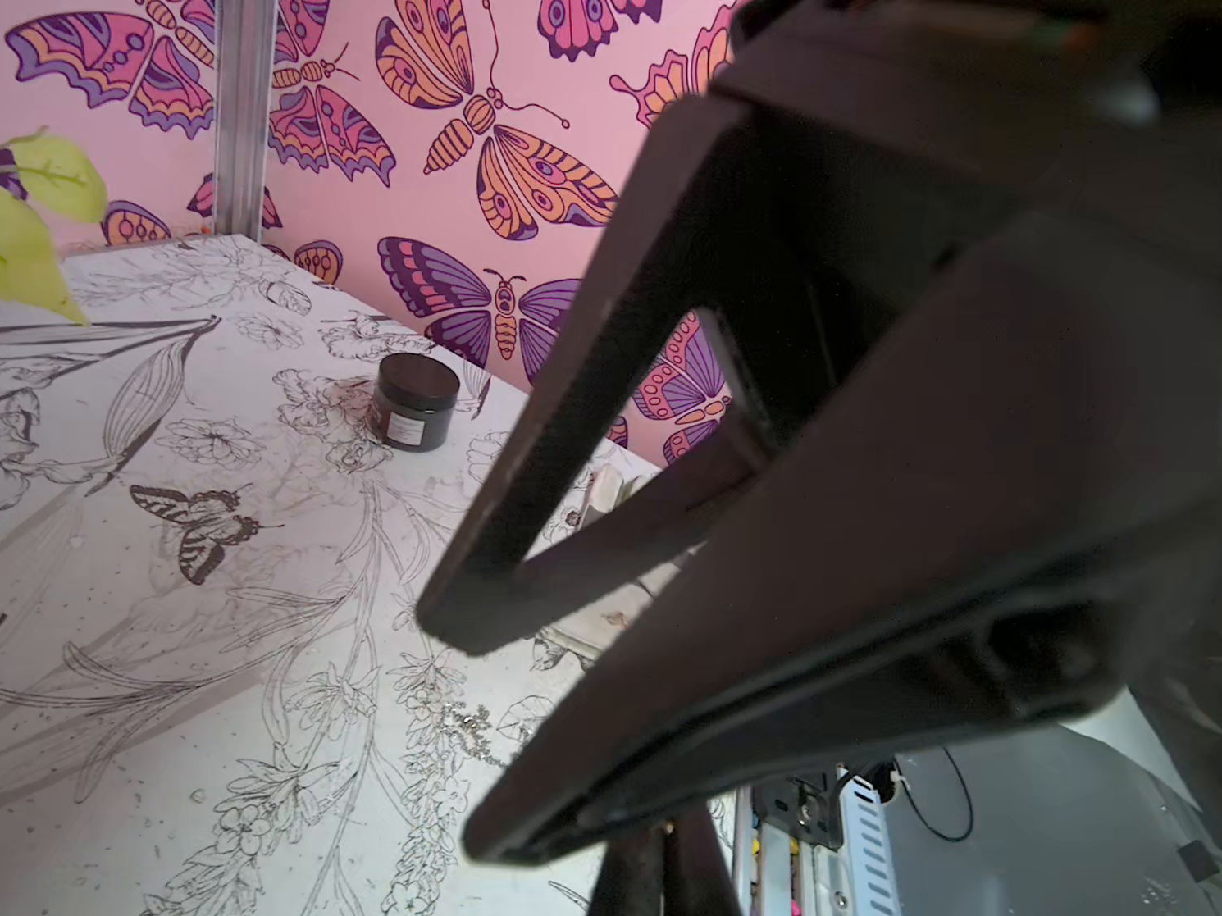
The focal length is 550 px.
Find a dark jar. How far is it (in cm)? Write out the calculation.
Pixel: (413, 400)
Edges: (402, 451), (424, 355)
Apparent span = √((424 − 402)² + (451 − 355)²) = 98 px
Real span ≈ 8.6 cm
Distance = focal length × real span ÷ apparent span = 550 × 8.6 ÷ 98 = 48.3 cm
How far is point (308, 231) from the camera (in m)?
0.687
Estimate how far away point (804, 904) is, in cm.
36.1
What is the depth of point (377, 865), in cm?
27.7
